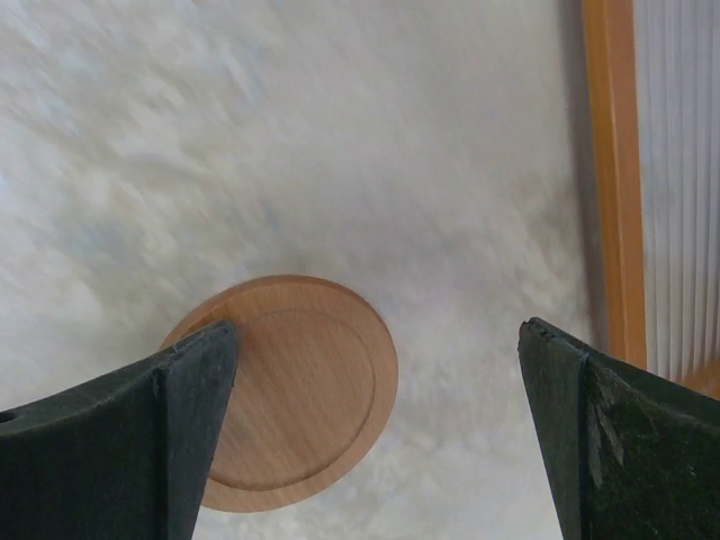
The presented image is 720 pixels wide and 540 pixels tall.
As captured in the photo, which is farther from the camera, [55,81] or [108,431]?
[55,81]

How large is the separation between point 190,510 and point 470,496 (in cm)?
16.5

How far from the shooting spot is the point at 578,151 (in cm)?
20.5

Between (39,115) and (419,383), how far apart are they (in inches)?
6.17

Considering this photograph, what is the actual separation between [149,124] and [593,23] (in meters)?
0.149

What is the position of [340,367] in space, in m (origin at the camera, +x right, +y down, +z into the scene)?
(-0.007, 0.035, 0.175)

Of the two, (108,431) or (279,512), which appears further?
(279,512)

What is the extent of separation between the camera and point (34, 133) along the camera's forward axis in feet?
0.416

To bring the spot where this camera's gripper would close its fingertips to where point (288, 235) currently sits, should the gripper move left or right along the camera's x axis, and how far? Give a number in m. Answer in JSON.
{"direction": "left", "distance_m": 0.028}

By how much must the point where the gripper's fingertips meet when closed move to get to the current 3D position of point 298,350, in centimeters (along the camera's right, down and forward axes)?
(-2.5, 1.0, 1.8)

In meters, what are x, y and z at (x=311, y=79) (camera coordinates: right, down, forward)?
(-0.015, -0.058, 0.151)

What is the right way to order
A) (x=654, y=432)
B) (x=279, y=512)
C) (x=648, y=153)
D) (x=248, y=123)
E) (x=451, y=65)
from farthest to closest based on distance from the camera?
1. (x=648, y=153)
2. (x=279, y=512)
3. (x=451, y=65)
4. (x=248, y=123)
5. (x=654, y=432)

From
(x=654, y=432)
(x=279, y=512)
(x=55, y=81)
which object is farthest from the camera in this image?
(x=279, y=512)

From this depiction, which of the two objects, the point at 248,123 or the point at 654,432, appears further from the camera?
the point at 248,123

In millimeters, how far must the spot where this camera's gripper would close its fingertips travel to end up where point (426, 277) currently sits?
48

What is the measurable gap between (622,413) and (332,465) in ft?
0.395

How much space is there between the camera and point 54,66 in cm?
12.5

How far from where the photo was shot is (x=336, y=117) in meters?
0.158

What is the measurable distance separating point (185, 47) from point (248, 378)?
0.331 ft

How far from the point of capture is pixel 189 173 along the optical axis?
0.474 feet

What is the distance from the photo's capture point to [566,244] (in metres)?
0.217

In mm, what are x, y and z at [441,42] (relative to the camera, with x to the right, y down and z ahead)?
(28, -77, 165)

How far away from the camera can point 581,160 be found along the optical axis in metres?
0.207

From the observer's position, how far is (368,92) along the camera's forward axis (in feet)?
0.525

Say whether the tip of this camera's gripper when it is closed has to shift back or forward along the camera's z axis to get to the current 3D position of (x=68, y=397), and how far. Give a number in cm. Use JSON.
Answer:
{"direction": "back", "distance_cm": 6.0}

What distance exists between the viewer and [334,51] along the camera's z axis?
152 mm

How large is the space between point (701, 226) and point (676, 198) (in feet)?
0.095
